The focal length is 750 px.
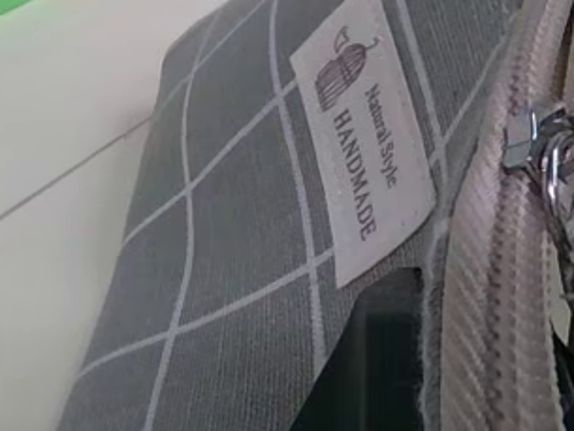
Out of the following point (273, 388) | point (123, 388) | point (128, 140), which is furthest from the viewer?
point (128, 140)

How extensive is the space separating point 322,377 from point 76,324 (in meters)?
0.11

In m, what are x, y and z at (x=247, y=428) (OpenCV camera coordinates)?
(-0.006, 0.033, 0.116)

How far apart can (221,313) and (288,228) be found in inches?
0.81

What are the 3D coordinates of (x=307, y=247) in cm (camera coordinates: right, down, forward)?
(0.4, 0.5, 12.8)

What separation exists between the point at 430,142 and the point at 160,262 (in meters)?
0.08

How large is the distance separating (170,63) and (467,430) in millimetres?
176

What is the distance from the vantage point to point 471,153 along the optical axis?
8.1cm

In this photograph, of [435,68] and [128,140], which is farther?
[128,140]

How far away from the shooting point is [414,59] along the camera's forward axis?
0.12 m

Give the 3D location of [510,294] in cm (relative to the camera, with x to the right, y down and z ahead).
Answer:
(2.0, 0.7, 6.6)

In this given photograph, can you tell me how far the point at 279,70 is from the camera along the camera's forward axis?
15.9 cm

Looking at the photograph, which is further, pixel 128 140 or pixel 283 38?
pixel 128 140

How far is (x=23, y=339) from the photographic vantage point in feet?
0.58

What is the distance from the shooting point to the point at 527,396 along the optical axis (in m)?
0.06

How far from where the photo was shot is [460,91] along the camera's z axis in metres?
0.11

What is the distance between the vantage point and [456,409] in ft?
0.20

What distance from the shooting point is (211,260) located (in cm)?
15.1

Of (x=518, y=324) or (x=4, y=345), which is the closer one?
(x=518, y=324)

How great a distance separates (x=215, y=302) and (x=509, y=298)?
0.09m

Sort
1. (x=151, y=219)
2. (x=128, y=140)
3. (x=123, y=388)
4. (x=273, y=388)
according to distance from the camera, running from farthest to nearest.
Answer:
1. (x=128, y=140)
2. (x=151, y=219)
3. (x=123, y=388)
4. (x=273, y=388)

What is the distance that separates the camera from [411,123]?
0.387 feet
